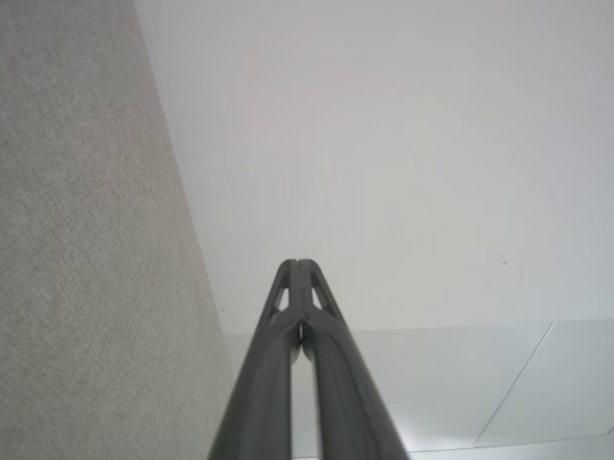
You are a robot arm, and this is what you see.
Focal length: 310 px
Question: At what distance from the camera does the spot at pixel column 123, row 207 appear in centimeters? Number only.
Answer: 25.0

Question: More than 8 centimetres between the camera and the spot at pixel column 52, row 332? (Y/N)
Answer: Y

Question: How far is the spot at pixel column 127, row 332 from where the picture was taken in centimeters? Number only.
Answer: 25.0

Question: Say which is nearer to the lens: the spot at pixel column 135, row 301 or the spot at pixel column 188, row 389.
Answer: spot at pixel column 135, row 301

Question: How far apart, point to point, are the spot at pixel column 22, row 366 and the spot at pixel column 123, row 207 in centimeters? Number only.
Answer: 13.0

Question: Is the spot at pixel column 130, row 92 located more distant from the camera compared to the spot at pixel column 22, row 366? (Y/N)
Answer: Y

